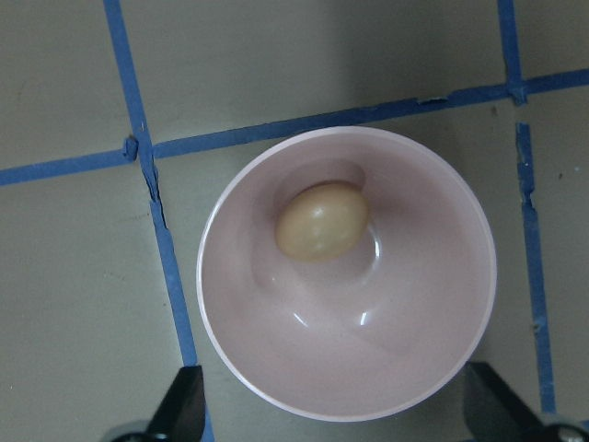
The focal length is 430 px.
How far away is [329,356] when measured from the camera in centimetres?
25.4

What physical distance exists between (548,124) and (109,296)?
30.3 centimetres

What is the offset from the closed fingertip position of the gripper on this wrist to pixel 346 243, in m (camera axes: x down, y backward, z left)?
(-0.046, -0.082, -0.016)

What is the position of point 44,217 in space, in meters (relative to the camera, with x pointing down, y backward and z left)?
(-0.003, -0.274, 0.162)

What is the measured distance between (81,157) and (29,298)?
0.330 ft

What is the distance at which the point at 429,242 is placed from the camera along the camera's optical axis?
0.822ft

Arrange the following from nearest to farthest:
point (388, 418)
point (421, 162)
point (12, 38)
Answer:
point (421, 162), point (12, 38), point (388, 418)

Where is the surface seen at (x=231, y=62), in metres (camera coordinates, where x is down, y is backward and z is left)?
(-0.098, -0.261, 0.040)

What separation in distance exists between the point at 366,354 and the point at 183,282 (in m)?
0.125

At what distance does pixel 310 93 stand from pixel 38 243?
0.655ft

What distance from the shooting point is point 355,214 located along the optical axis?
0.815ft

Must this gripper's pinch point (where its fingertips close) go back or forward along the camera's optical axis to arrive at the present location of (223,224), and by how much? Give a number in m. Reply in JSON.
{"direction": "forward", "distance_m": 0.056}

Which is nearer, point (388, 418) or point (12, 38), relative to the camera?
point (12, 38)

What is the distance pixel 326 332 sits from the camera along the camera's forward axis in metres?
0.269

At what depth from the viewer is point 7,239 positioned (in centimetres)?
27.5

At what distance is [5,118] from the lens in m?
0.265

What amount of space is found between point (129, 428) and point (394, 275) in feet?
0.688

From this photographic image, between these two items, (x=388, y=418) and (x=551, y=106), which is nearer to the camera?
(x=551, y=106)

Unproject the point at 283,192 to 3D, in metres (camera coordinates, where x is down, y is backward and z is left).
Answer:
(-0.017, -0.249, 0.008)

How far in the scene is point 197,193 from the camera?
27.3cm

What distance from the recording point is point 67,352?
287mm

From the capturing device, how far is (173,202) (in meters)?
0.273

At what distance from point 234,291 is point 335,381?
2.98 inches

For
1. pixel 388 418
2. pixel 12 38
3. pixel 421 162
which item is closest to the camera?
pixel 421 162

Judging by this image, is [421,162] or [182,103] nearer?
[421,162]

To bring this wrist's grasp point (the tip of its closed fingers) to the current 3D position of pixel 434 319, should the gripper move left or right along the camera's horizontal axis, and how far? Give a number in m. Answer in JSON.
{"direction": "right", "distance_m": 0.065}

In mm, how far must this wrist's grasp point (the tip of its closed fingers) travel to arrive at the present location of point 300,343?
99
